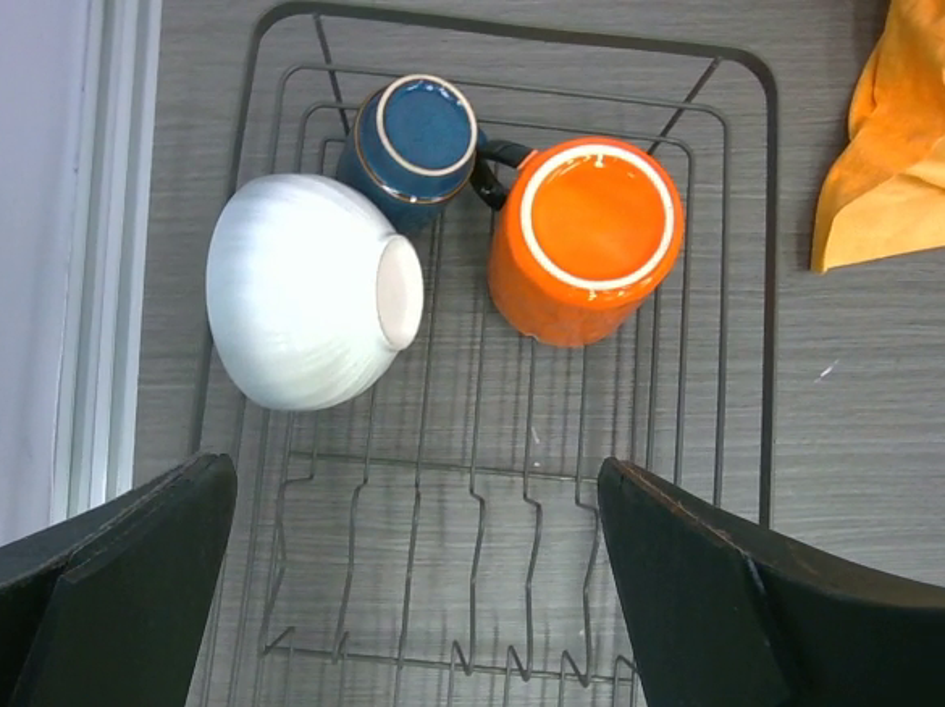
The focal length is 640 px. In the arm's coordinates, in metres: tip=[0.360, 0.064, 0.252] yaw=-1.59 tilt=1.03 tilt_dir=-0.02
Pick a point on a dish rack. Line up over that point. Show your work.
Dish rack: at (415, 617)
Where the gripper would land: (420, 482)
Gap right in the picture ≈ -0.003 m
Gap up in the picture ≈ -0.078 m
Picture right, in the arm's axes = (cos(yaw), sin(yaw)) = (cos(-1.59), sin(-1.59)) = (-0.019, -1.000)
Picture up, in the arm's axes = (-sin(yaw), cos(yaw)) = (1.000, -0.019)
Move = gap right · picture right + gap up · picture up = -0.003 · (-0.019, -1.000) + (-0.078) · (1.000, -0.019) = (-0.078, 0.004) m
Target = tip + move = (0.360, 0.064) + (-0.078, 0.004) = (0.282, 0.068) m
Distance to move = √((-0.078)² + 0.004²) = 0.078 m
Already lined up (within 0.02 m)? 0.078 ≥ 0.02, so no
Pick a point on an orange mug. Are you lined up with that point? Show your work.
Orange mug: at (587, 241)
Where the gripper would land: (420, 482)
Gap right in the picture ≈ 0.076 m
Gap up in the picture ≈ 0.106 m
Picture right, in the arm's axes = (cos(yaw), sin(yaw)) = (cos(-1.59), sin(-1.59)) = (-0.019, -1.000)
Picture up, in the arm's axes = (-sin(yaw), cos(yaw)) = (1.000, -0.019)
Move = gap right · picture right + gap up · picture up = 0.076 · (-0.019, -1.000) + 0.106 · (1.000, -0.019) = (0.105, -0.078) m
Target = tip + move = (0.360, 0.064) + (0.105, -0.078) = (0.465, -0.014) m
Distance to move = √(0.105² + (-0.078)²) = 0.131 m
Lined up (within 0.02 m)? 0.131 ≥ 0.02, so no
